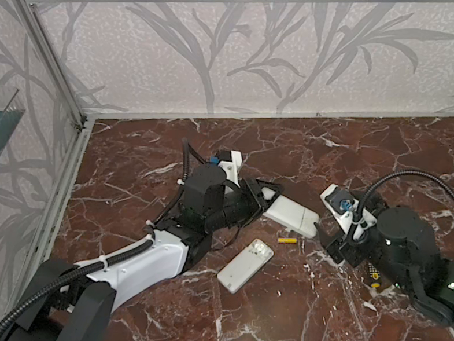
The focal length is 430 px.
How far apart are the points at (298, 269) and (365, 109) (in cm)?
56.4
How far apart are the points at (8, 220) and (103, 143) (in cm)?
31.9
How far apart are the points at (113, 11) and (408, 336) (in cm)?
98.0
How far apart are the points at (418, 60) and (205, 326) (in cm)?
86.0
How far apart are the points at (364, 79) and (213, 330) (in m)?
0.770
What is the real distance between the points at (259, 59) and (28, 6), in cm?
56.4
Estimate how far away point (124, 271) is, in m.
0.522
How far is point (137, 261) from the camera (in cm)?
55.5
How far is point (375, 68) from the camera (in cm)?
117.2
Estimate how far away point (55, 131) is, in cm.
118.0
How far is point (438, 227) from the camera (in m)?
1.015
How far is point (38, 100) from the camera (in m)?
1.088
